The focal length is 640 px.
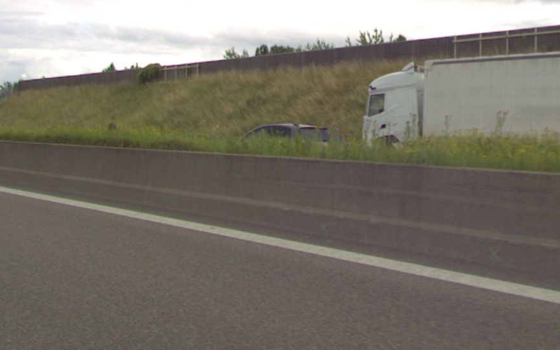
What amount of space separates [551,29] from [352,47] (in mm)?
17215

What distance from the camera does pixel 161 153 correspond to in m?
11.0

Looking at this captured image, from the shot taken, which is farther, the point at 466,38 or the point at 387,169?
the point at 466,38

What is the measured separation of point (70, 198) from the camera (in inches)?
493

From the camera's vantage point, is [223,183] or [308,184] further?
[223,183]

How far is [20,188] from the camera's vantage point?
14.5 meters

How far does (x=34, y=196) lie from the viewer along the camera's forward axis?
508 inches

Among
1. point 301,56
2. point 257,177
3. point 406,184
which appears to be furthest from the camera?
point 301,56

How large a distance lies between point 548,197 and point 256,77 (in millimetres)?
53102

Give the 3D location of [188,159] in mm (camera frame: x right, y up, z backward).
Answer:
(-1396, 253, -10372)

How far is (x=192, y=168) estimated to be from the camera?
1028 centimetres

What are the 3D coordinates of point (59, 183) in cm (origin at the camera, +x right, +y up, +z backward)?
(-436, -11, -1372)

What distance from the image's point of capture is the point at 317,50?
63.9 m

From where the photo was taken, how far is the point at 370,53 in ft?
162

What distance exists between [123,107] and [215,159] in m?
63.6

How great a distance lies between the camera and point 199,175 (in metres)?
10.1

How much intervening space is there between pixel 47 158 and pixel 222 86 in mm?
46584

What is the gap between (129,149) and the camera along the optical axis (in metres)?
11.8

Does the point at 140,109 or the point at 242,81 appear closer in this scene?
the point at 242,81

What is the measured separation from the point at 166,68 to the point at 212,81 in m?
11.1

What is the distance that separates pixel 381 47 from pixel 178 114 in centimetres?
2063

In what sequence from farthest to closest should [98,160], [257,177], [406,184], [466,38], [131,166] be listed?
[466,38], [98,160], [131,166], [257,177], [406,184]

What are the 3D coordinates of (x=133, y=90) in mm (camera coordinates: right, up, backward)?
(-16344, 9394, -74832)
